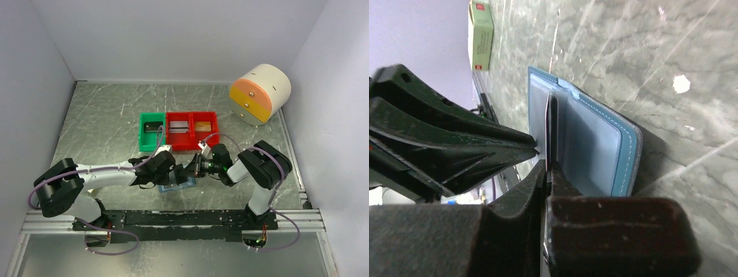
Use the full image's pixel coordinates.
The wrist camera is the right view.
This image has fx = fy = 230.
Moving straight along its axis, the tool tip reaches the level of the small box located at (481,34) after 28.8 cm.
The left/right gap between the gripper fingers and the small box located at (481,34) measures 12.5 cm to the left.
